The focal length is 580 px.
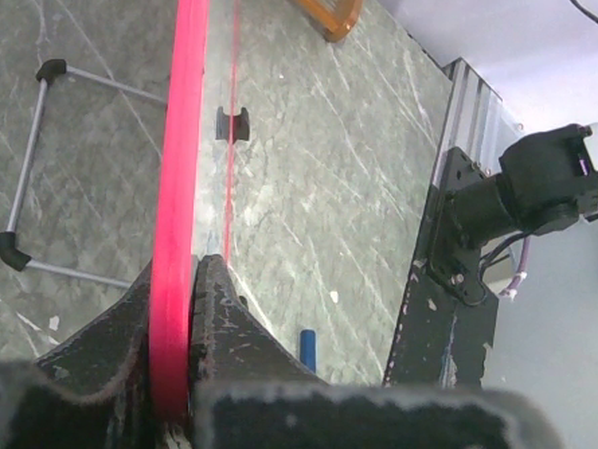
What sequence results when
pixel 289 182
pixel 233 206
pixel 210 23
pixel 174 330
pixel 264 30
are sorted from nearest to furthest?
pixel 174 330 < pixel 210 23 < pixel 233 206 < pixel 289 182 < pixel 264 30

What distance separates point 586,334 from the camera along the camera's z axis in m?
0.787

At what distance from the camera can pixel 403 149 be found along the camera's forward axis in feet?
2.158

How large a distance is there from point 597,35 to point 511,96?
13.1 cm

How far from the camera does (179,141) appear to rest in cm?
10.0

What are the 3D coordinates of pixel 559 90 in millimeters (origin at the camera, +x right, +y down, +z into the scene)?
(354, -185, 849)

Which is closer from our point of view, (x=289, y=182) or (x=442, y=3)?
(x=289, y=182)

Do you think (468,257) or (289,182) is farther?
(468,257)

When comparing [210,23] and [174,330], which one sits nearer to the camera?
[174,330]

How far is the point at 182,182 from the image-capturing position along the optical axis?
3.86 inches

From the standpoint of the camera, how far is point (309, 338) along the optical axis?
1.508 ft

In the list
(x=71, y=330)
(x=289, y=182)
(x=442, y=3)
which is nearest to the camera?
(x=71, y=330)

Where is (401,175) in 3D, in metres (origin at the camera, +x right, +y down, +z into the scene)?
(0.105, -0.053, 0.636)

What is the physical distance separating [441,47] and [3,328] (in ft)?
2.342

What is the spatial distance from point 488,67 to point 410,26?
4.90 inches

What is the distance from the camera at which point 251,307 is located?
0.437 m

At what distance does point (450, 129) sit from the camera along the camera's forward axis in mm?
745

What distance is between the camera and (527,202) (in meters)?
0.572

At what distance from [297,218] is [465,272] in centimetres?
21.7

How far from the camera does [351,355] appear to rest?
491 millimetres

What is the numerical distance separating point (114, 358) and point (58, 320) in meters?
0.279

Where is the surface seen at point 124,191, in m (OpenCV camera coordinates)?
(-0.122, -0.023, 0.391)

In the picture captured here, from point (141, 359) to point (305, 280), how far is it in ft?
1.317
